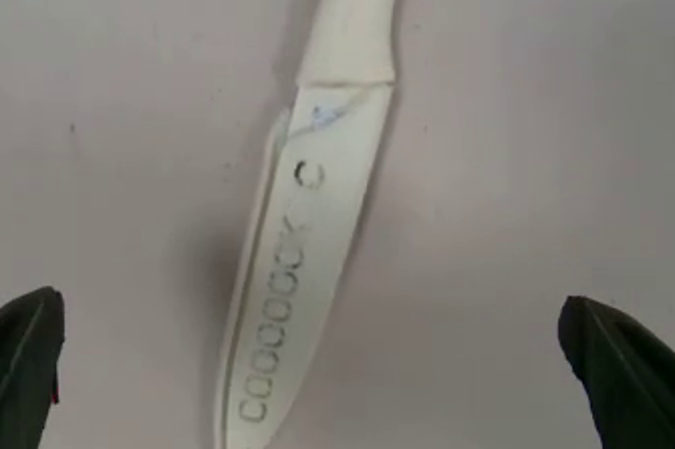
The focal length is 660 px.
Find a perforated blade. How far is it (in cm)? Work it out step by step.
Pixel: (301, 268)
Endpoints: (245, 269), (335, 292)
Size in the image = √((335 - 245)² + (292 - 269)²) = 93 px
Actual size ≈ 2.4 cm
Depth = focal length · actual size / size in the image = 660 · 2.4 / 93 = 17.0 cm
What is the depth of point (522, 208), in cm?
16.7
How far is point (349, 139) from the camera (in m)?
0.16
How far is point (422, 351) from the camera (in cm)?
17.4
